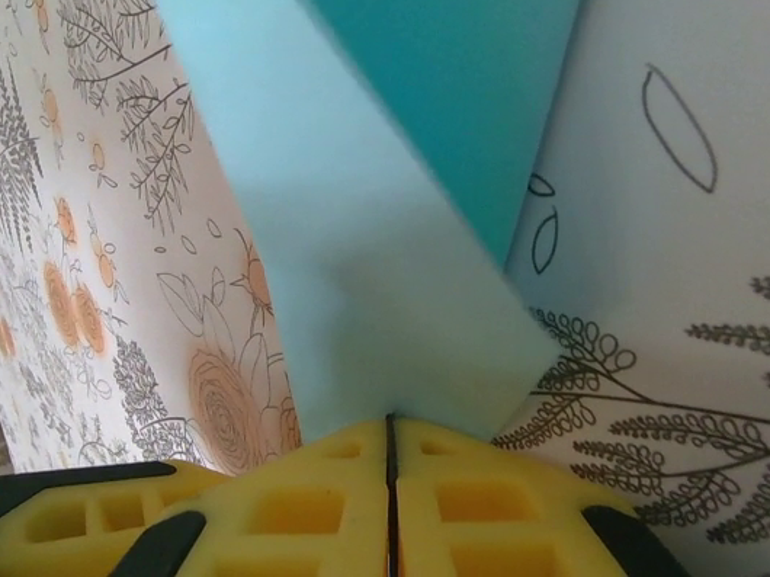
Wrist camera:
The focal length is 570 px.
<question>How far off is the thin creased turquoise-blue paper sheet @ <401, 319> from the fingertips in each gripper direction, in mm? Digits only. Use signs: + is left and up and forward.</question>
<answer>(-1, 25, -1)</answer>
